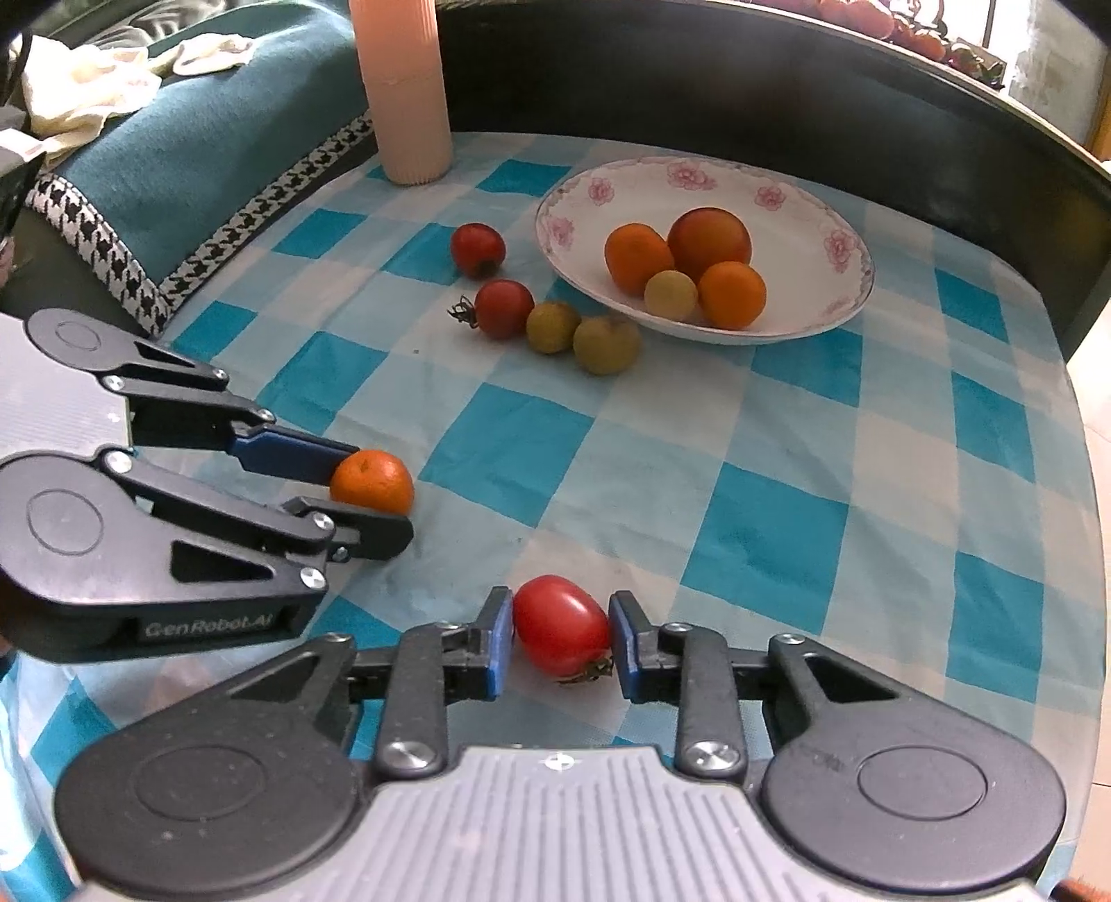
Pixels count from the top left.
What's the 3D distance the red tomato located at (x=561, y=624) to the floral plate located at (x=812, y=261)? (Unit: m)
Approximately 0.252 m.
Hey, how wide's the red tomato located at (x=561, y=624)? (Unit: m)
Approximately 0.023 m.
